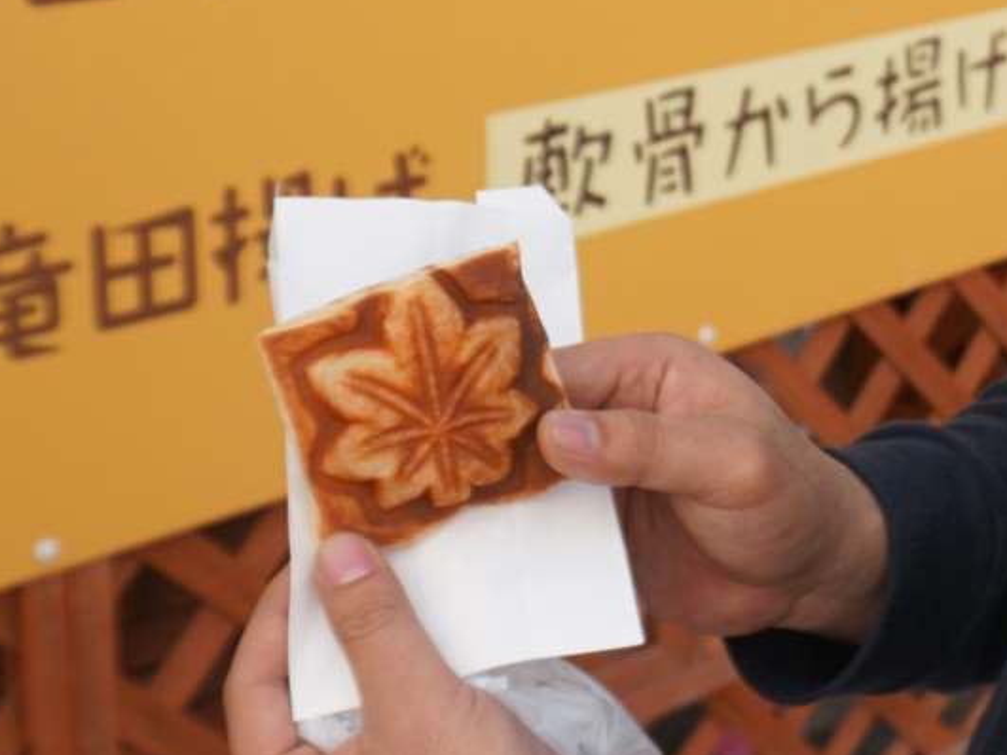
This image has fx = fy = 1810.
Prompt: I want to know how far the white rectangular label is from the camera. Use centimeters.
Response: ~77.6cm

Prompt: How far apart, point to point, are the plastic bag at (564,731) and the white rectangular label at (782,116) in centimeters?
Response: ~37.7cm

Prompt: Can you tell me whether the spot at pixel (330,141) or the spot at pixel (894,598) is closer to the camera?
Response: the spot at pixel (894,598)

